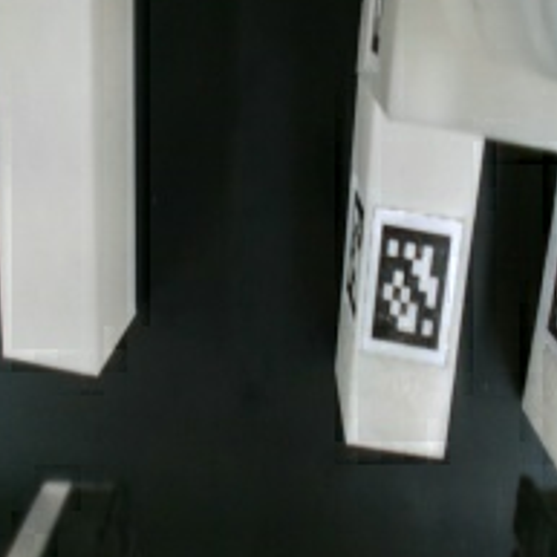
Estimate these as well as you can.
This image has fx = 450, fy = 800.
Input: Identify the one closer to the camera: point (70, 321) or point (249, 238).
Output: point (70, 321)
Input: How far would I have to move to get from point (200, 370) to point (310, 503) in a straight line?
Output: approx. 5.2 cm
Input: Compute the depth of point (240, 414) in camera coordinates.
Output: approx. 17.5 cm
Input: How far is point (93, 261) located from point (70, 321)?
Output: approx. 1.3 cm
Input: Judging from the image, how far is point (240, 414) from point (249, 238)?
Output: approx. 3.9 cm
Input: i need the depth for point (310, 503)
Output: approx. 17.8 cm
Input: Is point (93, 261) in excess of 30 cm from the lens? Return a boolean.
Output: false
Input: Estimate the distance between the camera and point (200, 370).
Output: approx. 17.4 cm
